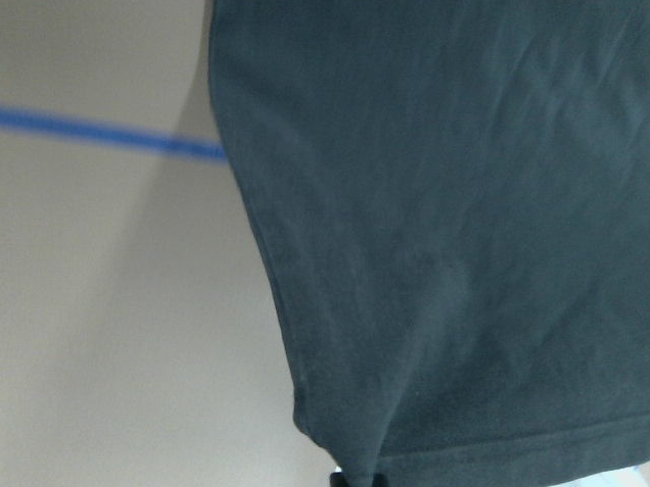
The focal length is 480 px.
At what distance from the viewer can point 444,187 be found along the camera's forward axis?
0.948 feet

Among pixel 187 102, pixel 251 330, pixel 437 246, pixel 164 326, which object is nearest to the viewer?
pixel 187 102

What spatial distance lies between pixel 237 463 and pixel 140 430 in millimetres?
86

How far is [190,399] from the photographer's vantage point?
13.19 inches

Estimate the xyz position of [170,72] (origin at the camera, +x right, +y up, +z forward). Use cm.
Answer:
(-8.1, 8.9, 25.0)

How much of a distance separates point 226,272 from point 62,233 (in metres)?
0.096

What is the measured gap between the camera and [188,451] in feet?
1.150

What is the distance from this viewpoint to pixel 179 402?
1.092ft

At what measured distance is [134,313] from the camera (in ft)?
0.969

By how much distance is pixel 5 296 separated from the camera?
263 millimetres

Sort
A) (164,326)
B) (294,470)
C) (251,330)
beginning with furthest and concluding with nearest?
1. (294,470)
2. (251,330)
3. (164,326)

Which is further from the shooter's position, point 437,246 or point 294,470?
point 294,470

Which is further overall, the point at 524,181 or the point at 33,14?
the point at 524,181

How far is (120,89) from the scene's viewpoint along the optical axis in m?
0.244

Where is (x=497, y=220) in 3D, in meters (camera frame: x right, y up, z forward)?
(0.110, 0.015, 0.303)

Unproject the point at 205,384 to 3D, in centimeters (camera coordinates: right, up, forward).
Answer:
(-8.4, -10.0, 33.6)

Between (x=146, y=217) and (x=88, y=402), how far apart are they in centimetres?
13.2

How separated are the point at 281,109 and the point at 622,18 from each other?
252 millimetres

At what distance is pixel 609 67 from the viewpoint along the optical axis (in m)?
0.325

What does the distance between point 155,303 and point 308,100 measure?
0.156 m

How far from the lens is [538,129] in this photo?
12.15 inches

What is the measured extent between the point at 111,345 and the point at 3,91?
0.510 feet
